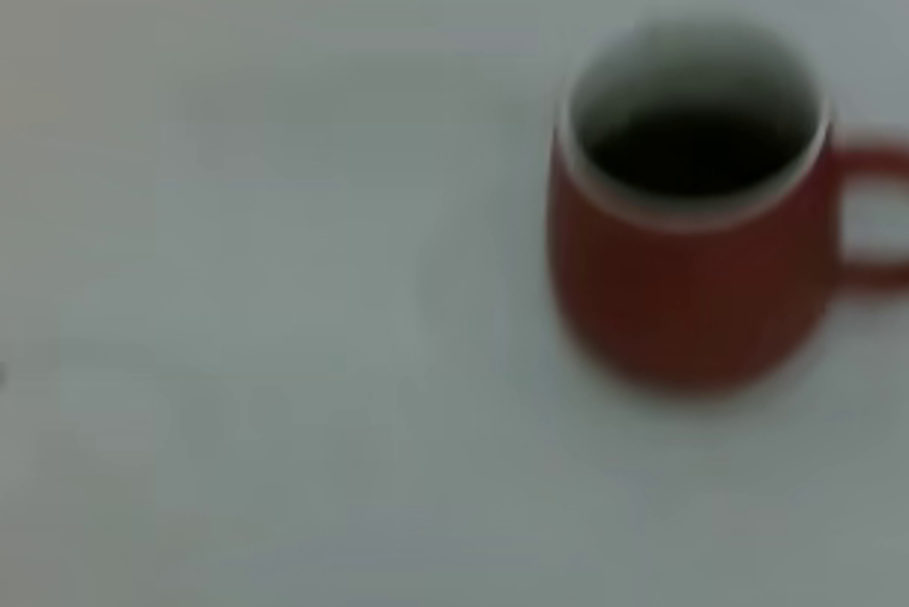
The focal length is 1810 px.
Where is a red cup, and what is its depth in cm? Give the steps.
Position in the image: (695, 291)
Opposite edges: (643, 27), (801, 342)
Size in pixels = √((801 − 643)² + (342 − 27)²) = 352 px
True size ≈ 10.9 cm
Depth = focal length × true size ÷ size in pixels = 1810 × 10.9 ÷ 352 = 56.0 cm
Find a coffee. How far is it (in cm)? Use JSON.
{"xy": [695, 151], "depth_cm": 57.8}
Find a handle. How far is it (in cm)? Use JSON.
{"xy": [859, 159], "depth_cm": 56.5}
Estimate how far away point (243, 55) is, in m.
0.689
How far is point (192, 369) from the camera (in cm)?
61.7
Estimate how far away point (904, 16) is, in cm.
68.5
